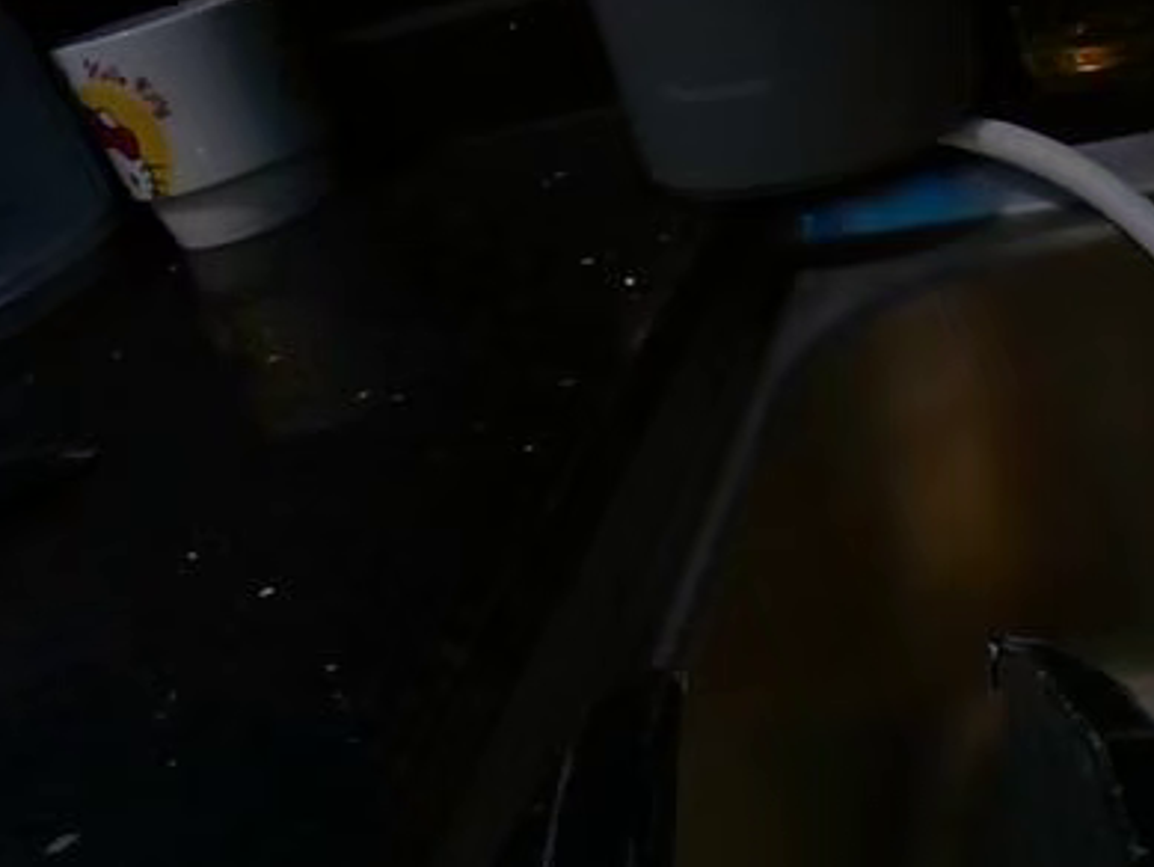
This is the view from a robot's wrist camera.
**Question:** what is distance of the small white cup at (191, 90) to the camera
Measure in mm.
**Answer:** I'd say 442mm.

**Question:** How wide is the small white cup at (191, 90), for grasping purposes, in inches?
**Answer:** Somewhere near 3.1in.

